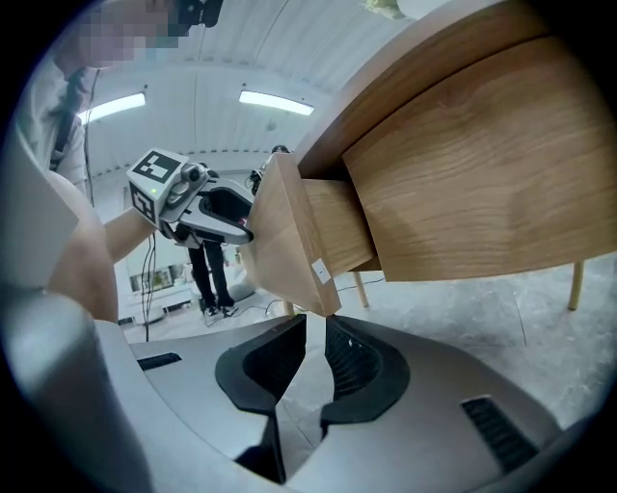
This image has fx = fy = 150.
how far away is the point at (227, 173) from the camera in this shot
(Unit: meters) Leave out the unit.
2.768
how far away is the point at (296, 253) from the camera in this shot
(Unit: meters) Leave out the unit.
0.110
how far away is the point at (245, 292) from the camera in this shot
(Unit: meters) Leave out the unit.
1.679
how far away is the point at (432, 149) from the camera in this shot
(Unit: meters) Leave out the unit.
0.062
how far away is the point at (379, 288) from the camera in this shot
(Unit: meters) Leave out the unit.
0.744
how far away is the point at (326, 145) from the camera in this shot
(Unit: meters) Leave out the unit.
0.100
